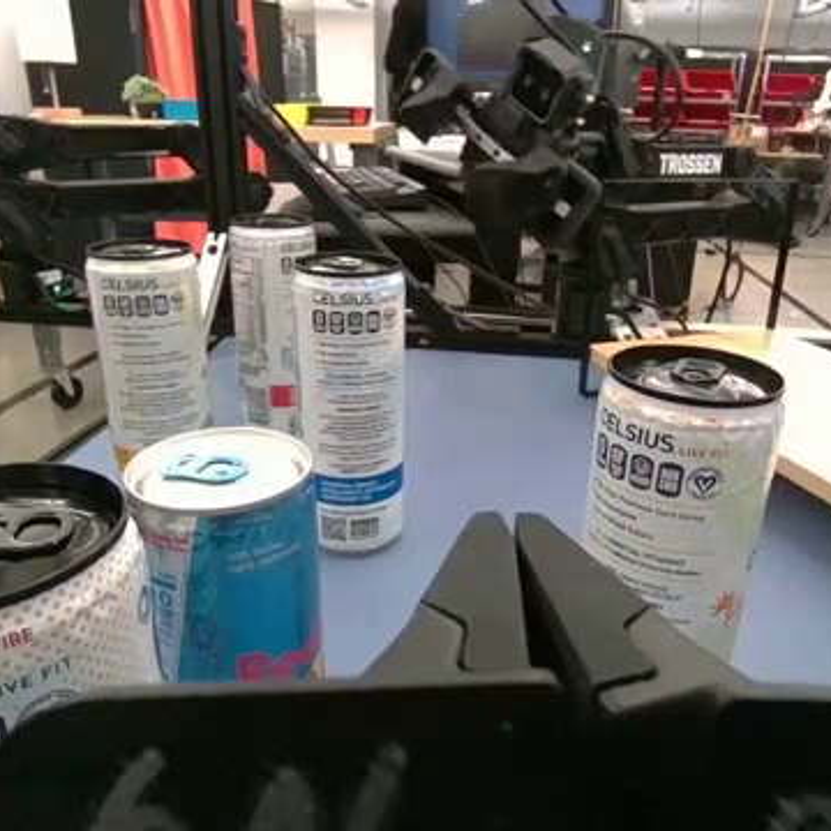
Which of the gripper's sides, left or right, faces away from the white can at pixel (349, 285) from the wrist camera's view? Return JSON. -> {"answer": "right"}
Slicing the image top to bottom at a point between the white can at pixel (349, 285) and the neighbour can at pixel (220, 488), would the neighbour can at pixel (220, 488) be in the right or left half? Return JSON. -> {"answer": "left"}
In a depth visualization where nearer surfaces are drawn brighter, which would appear darker, the white can at pixel (349, 285) or the neighbour can at pixel (220, 488)? Return JSON. -> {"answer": "the white can"}
Nudging the neighbour can at pixel (220, 488) sideways with fingers on its right side in the camera's view: toward the gripper or away from the gripper? Return JSON. -> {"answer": "away from the gripper"}
